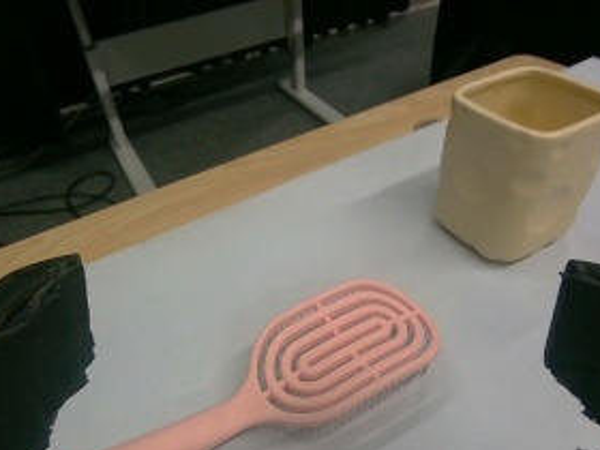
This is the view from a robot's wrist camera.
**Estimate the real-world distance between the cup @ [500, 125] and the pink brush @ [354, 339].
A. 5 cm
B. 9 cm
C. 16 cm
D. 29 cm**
C

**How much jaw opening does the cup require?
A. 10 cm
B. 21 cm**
A

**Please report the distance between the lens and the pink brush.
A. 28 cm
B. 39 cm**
A

